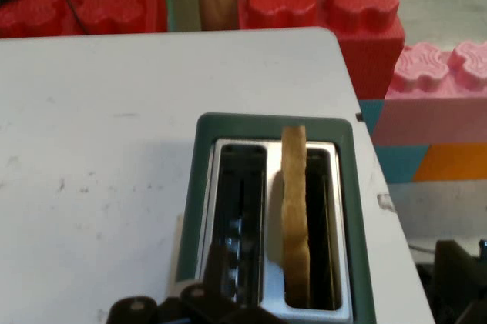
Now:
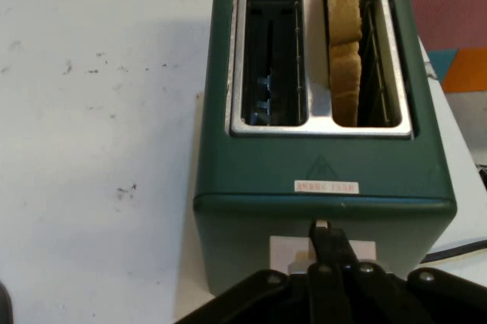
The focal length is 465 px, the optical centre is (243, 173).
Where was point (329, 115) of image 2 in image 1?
[282, 296]
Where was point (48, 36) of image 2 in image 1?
[44, 153]
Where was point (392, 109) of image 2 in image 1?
[336, 289]
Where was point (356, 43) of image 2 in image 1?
[306, 237]
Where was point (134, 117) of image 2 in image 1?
[118, 238]
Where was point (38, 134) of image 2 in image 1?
[27, 253]
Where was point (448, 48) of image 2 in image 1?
[421, 143]
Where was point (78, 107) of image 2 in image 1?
[67, 226]
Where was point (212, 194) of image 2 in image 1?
out of view
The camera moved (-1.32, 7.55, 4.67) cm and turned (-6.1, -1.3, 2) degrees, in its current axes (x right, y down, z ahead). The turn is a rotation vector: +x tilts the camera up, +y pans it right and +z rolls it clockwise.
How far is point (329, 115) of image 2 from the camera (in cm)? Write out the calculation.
Same point in image 1: (282, 296)
Lens distortion: small
With the camera's turn undone = (282, 296) rotated by (6.1, 1.3, -2) degrees = (295, 243)
Shift in y = 243 - 115 = 128 px
Pixels from centre = 243 - 173 = 70 px
Depth = (focal length * move down - pixels from centre * move ahead) / shift = (465 * 7.55 - 70 * 4.67) / 128 = (3510.75 - 326.9) / 128 = 3183.85 / 128 = 24.9 cm
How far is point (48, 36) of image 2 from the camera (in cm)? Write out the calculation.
Same point in image 1: (44, 153)
Lens distortion: small
With the camera's turn undone = (44, 153) rotated by (6.1, 1.3, -2) degrees = (53, 110)
Shift in y = 110 - 36 = 74 px
Pixels from centre = 110 - 173 = -63 px
Depth = (focal length * move down - pixels from centre * move ahead) / shift = (465 * 7.55 - (-63) * 4.67) / 74 = (3510.75 - (-294.21)) / 74 = 3804.96 / 74 = 51.4 cm
